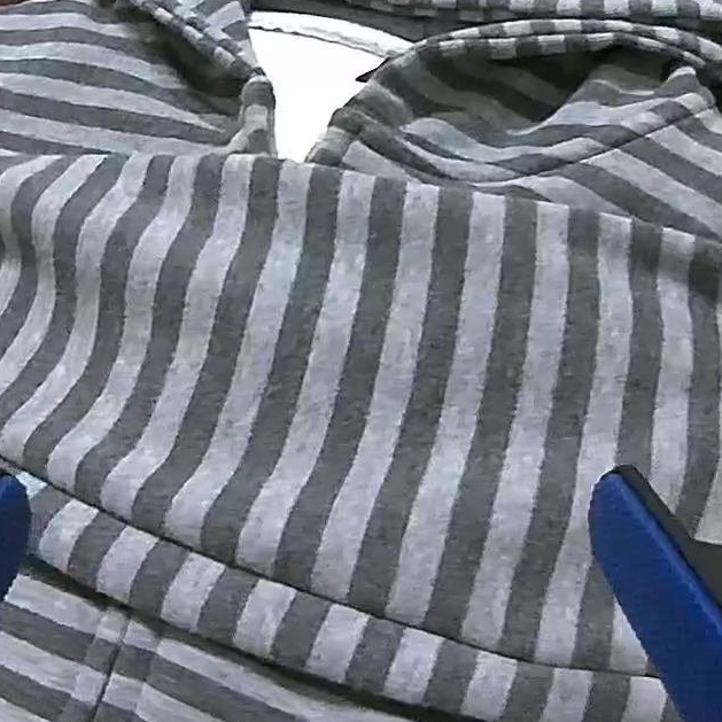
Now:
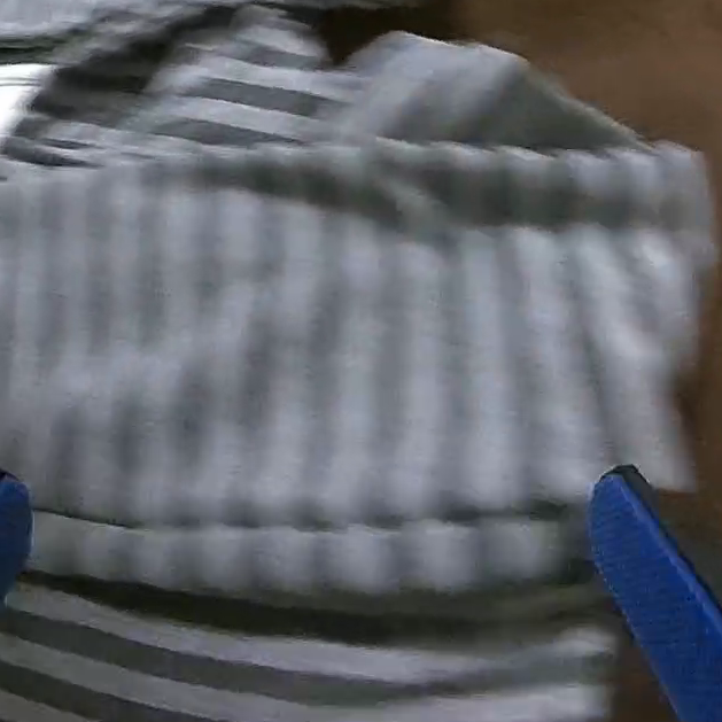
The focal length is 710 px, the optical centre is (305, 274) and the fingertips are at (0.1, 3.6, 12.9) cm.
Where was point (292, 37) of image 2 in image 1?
[715, 112]
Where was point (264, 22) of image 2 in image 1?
[695, 87]
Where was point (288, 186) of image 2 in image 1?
out of view
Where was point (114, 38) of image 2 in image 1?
[503, 38]
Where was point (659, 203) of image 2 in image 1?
out of view
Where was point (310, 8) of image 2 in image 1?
[721, 82]
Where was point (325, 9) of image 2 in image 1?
out of view
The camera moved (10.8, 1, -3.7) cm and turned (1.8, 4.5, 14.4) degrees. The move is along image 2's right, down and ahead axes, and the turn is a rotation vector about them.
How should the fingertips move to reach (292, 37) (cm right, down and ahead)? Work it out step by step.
In image 1: (715, 112)
Lens distortion: too large to triangulate
Estimated depth ≈ 25.2 cm
Right of the camera ≈ -0.5 cm
Down from the camera ≈ -8.8 cm
From the fingertips = (right, down, depth) - fingertips = (-0.5, -8.8, 25.2) - (0.1, 3.6, 12.9) = (-0.6, -12.4, 12.3) cm
Is that point where the fingertips would close? no
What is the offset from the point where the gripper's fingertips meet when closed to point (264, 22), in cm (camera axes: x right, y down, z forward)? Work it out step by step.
In image 1: (695, 87)
Lens distortion: too large to triangulate
Estimated depth ≈ 25.4 cm
Right of the camera ≈ -1.5 cm
Down from the camera ≈ -9.5 cm
From the fingertips = (right, down, depth) - fingertips = (-1.5, -9.5, 25.4) - (0.1, 3.6, 12.9) = (-1.6, -13.1, 12.5) cm
Is that point where the fingertips would close? no
